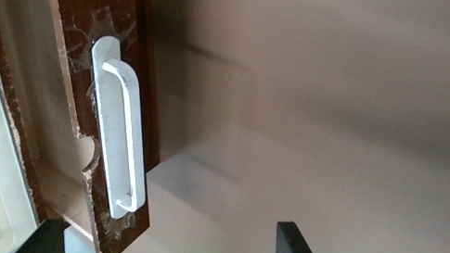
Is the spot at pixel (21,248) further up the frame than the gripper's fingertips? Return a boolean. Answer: False.
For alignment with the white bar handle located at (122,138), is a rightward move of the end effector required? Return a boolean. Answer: false
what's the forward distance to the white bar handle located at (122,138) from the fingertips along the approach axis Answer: About 0.19 m.
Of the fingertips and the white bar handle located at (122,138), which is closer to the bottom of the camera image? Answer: The fingertips.
